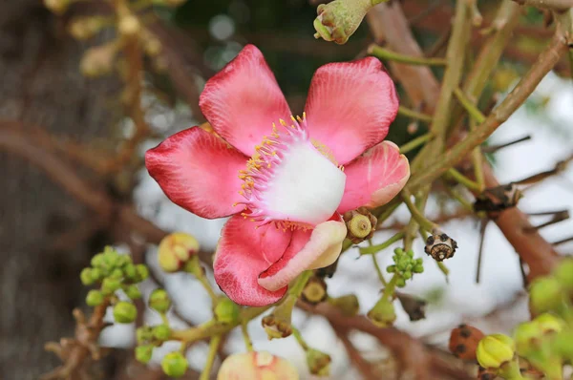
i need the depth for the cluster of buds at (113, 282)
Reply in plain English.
Looking through the camera, the cluster of buds at (113, 282) is about 36.8 centimeters away.
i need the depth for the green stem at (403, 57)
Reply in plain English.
Looking through the camera, the green stem at (403, 57) is about 37.1 centimeters away.
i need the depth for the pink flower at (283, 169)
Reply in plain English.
Looking through the camera, the pink flower at (283, 169) is about 32.8 centimeters away.
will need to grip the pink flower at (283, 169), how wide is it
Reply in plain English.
A gripper closing on the pink flower at (283, 169) needs an opening of about 9.3 centimeters.
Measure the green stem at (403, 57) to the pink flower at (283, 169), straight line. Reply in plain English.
The vector from the green stem at (403, 57) to the pink flower at (283, 169) has a length of 8.0 centimeters.
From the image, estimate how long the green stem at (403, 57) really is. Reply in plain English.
Lengthwise, the green stem at (403, 57) comes in at around 3.1 centimeters.
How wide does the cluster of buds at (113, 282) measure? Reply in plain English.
The span of the cluster of buds at (113, 282) from edge to edge is 2.7 centimeters.
